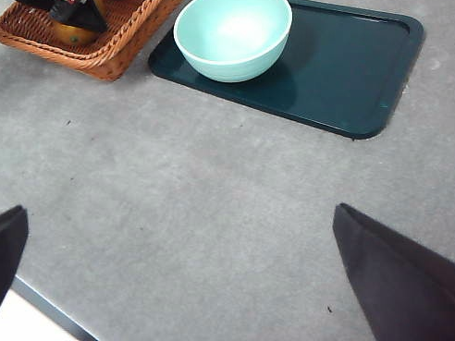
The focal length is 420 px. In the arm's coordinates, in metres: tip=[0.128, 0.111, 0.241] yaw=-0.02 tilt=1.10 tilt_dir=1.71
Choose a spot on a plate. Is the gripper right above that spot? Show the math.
Plate: pixel (338, 74)
Where the gripper would land: below the picture
Error right in the picture ≈ 0.100 m
Error up in the picture ≈ 0.250 m
Picture right, in the arm's axes = (cos(yaw), sin(yaw)) = (cos(-0.02), sin(-0.02)) = (1.000, -0.020)
Picture up, in the arm's axes = (-sin(yaw), cos(yaw)) = (0.020, 1.000)
Move = error right × picture right + error up × picture up = 0.100 × (1.000, -0.020) + 0.250 × (0.020, 1.000) = (0.105, 0.248) m
Goal = tip + move = (0.128, 0.111) + (0.105, 0.248) = (0.233, 0.359) m
Distance to move = √(0.105² + 0.248²) = 0.269 m
Lined up (within 0.02 m)? 0.269 ≥ 0.02, so no
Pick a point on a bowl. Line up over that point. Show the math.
Bowl: pixel (233, 30)
Where the gripper would land: below the picture
Error right in the picture ≈ 0.003 m
Error up in the picture ≈ 0.325 m
Picture right, in the arm's axes = (cos(yaw), sin(yaw)) = (cos(-0.02), sin(-0.02)) = (1.000, -0.020)
Picture up, in the arm's axes = (-sin(yaw), cos(yaw)) = (0.020, 1.000)
Move = error right × picture right + error up × picture up = 0.003 × (1.000, -0.020) + 0.325 × (0.020, 1.000) = (0.010, 0.325) m
Goal = tip + move = (0.128, 0.111) + (0.010, 0.325) = (0.138, 0.436) m
Distance to move = √(0.010² + 0.325²) = 0.325 m
Lined up to begin with (within 0.02 m)? 0.325 ≥ 0.02, so no
